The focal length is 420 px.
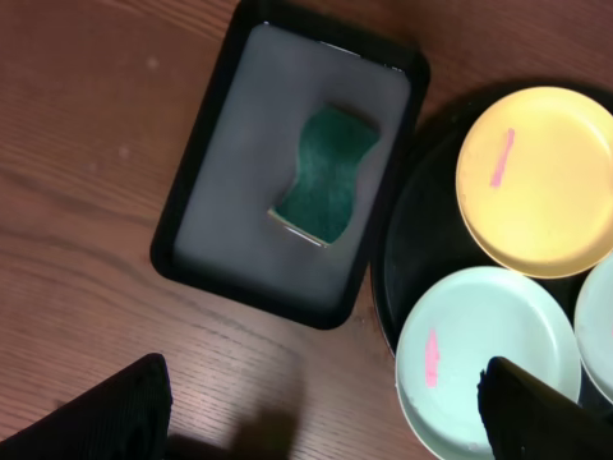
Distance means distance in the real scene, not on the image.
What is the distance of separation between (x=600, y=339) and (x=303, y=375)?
29.8 centimetres

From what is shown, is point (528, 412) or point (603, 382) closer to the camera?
point (528, 412)

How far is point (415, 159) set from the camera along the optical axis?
406mm

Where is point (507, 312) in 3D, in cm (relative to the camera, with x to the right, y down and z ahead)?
(19.9, 8.1, 40.0)

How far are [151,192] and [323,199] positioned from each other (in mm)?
170

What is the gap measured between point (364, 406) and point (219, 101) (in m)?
0.331

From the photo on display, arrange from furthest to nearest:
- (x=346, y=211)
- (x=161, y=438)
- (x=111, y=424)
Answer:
(x=346, y=211), (x=161, y=438), (x=111, y=424)

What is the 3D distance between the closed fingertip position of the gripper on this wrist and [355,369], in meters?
0.335

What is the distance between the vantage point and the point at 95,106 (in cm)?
41.1

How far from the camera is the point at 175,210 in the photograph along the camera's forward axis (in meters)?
0.398

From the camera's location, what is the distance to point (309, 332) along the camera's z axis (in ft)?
1.346

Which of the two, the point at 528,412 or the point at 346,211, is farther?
the point at 346,211

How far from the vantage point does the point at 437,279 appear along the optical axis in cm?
40.7

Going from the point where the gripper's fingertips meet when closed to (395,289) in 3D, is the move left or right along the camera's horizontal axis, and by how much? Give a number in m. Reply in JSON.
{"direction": "right", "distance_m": 0.084}

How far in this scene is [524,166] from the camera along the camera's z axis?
406 millimetres

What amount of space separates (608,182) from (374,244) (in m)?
0.248

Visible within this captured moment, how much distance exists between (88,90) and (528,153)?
438mm

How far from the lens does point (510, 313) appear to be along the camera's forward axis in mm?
400

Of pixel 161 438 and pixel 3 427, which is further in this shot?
pixel 3 427

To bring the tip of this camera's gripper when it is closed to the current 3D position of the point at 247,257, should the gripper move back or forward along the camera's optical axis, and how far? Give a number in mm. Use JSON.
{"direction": "forward", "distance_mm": 311}

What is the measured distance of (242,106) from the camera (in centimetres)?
40.8

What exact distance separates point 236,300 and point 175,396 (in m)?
0.111

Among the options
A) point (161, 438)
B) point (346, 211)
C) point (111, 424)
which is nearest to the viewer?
point (111, 424)

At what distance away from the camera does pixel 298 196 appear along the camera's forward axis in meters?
0.381

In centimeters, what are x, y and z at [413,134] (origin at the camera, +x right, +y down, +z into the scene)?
(10.2, -9.1, 39.1)

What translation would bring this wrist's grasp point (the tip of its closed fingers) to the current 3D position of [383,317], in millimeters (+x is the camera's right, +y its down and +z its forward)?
(71, 51, 305)

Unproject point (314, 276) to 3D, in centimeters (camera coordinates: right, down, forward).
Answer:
(0.8, 4.5, 40.6)
